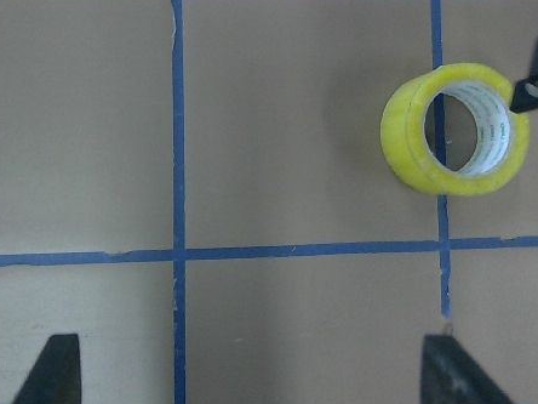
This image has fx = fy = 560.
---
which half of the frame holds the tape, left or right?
right
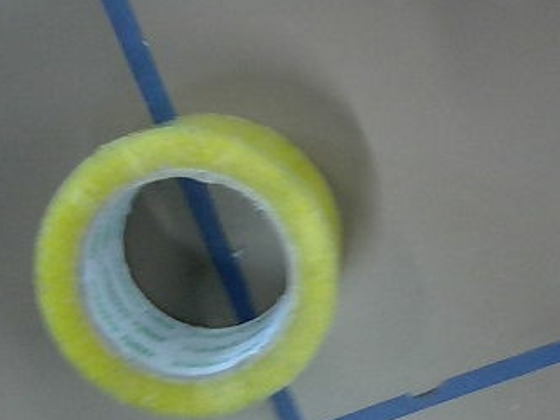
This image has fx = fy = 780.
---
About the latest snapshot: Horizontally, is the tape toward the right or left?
left
